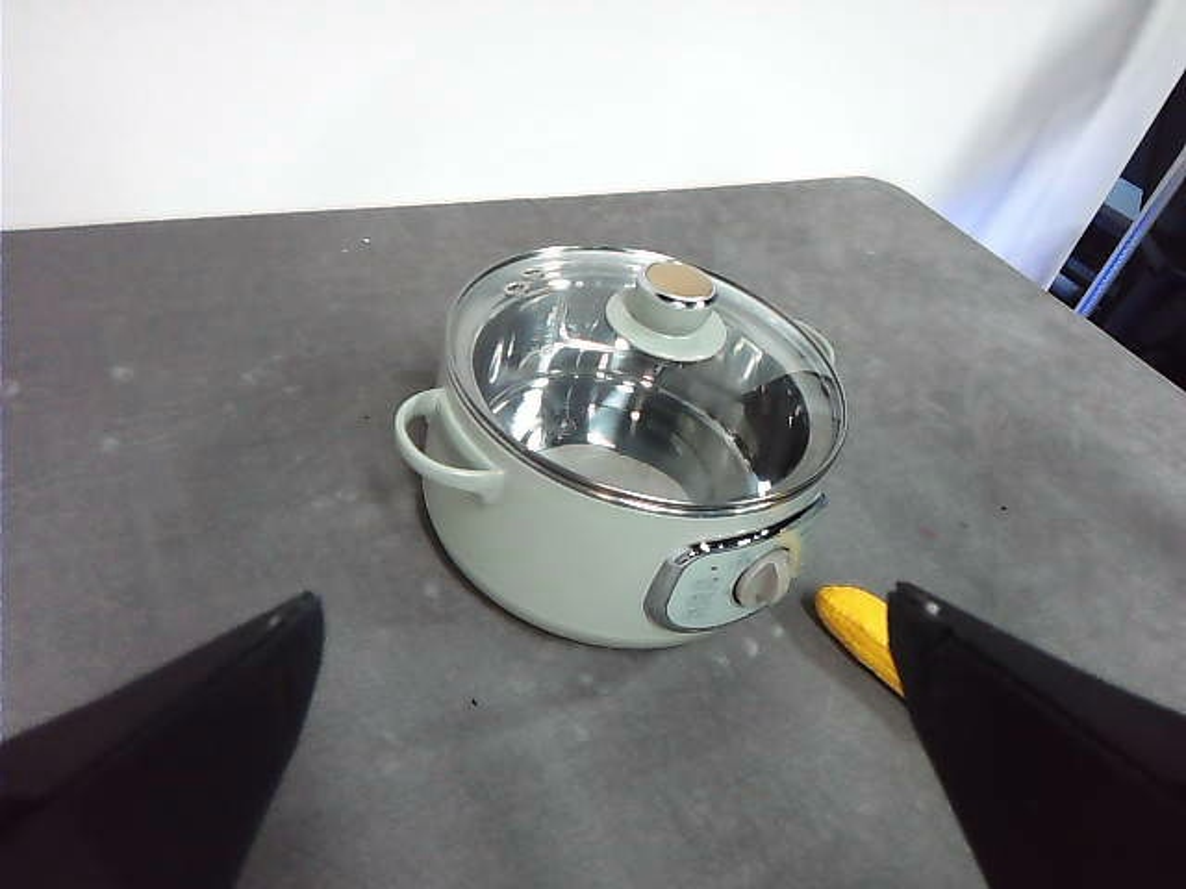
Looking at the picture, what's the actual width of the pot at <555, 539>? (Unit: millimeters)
Just about 209 mm.
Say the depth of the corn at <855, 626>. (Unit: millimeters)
527 mm from the camera.
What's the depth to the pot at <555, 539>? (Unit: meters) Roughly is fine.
The camera is 0.43 m from the pot at <555, 539>.
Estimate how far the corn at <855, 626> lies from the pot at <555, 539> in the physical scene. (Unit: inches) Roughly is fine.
About 9 in.
